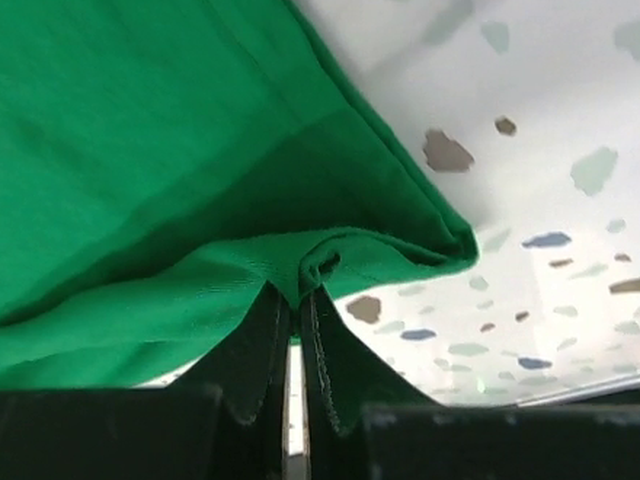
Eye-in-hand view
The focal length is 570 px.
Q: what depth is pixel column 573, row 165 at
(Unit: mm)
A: About 166 millimeters from the camera.
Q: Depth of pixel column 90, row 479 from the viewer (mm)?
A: Looks like 31 millimeters.
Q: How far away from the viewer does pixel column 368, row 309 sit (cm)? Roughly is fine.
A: 25 centimeters or so.
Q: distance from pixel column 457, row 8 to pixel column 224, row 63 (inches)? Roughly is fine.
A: approx 2 inches
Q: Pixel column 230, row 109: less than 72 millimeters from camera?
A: no
